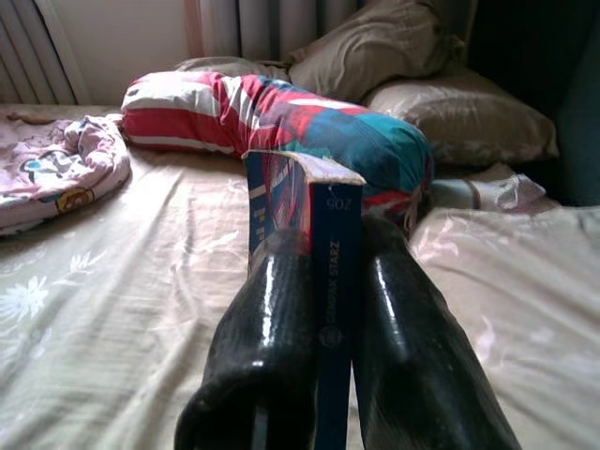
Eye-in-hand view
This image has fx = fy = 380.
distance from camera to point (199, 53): 1282 mm
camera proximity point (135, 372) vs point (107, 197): Point (135, 372)
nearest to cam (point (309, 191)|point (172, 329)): Point (309, 191)
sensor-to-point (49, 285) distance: 611 mm
